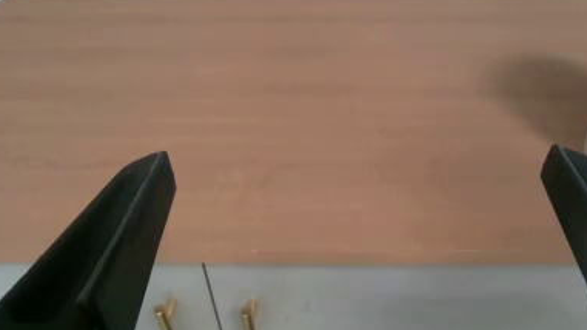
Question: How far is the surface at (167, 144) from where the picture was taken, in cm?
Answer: About 52.8 cm.

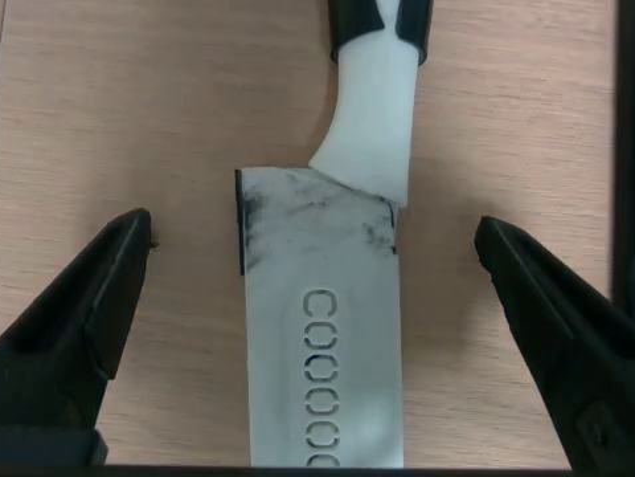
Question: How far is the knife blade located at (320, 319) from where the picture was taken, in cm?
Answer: About 12.5 cm.

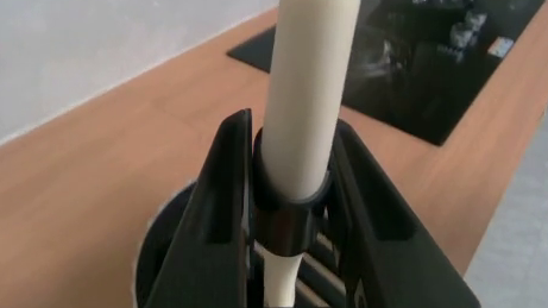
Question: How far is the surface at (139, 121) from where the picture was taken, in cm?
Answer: About 58.5 cm.

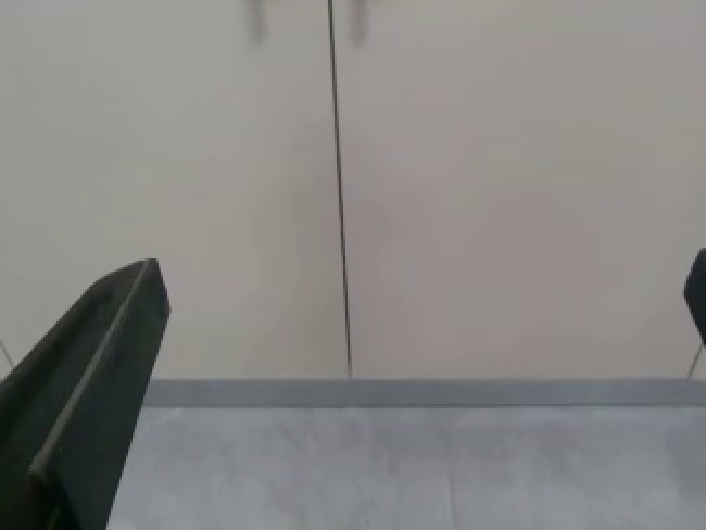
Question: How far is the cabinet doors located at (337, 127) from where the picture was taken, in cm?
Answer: About 63.5 cm.

